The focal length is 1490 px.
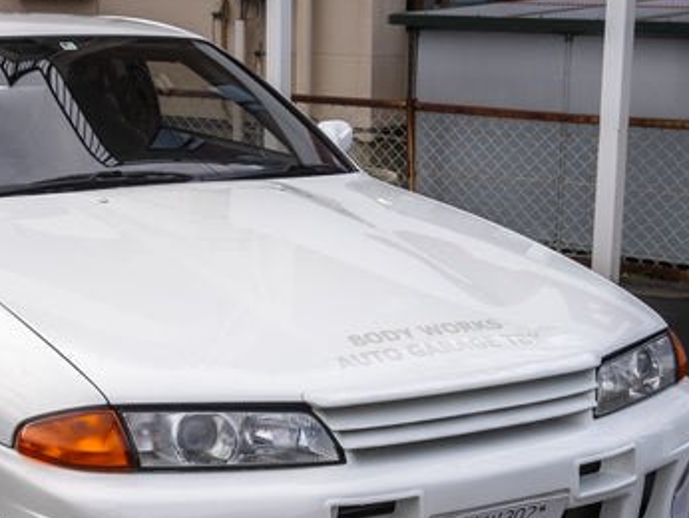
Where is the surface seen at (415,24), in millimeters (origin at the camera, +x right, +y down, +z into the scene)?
(398, -1340, 8788)

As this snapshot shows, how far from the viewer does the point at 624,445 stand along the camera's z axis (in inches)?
127

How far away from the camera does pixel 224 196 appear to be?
4193 mm

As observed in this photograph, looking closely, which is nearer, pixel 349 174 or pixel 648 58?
pixel 349 174

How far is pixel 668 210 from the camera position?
7874 millimetres

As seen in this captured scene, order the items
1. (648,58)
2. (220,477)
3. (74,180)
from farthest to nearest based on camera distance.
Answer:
(648,58) > (74,180) > (220,477)

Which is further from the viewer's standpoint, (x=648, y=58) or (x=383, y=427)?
(x=648, y=58)

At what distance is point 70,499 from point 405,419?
683 millimetres

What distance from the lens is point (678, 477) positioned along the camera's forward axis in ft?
11.3

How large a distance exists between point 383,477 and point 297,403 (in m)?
0.22

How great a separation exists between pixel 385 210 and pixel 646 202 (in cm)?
396

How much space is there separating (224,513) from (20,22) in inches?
95.7

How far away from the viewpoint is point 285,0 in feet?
25.5

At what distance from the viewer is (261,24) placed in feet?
37.5

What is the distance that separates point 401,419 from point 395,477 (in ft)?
0.42

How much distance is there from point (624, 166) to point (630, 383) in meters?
3.55

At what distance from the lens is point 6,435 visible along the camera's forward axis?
2.94 m

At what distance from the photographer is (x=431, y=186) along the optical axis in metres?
8.71

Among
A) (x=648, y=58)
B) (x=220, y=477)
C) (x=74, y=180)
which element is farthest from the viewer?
(x=648, y=58)

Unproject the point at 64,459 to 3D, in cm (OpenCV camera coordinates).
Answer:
(-54, 39, 286)

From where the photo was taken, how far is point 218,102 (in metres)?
4.84

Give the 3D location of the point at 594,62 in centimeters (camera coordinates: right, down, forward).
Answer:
(130, -102, 811)
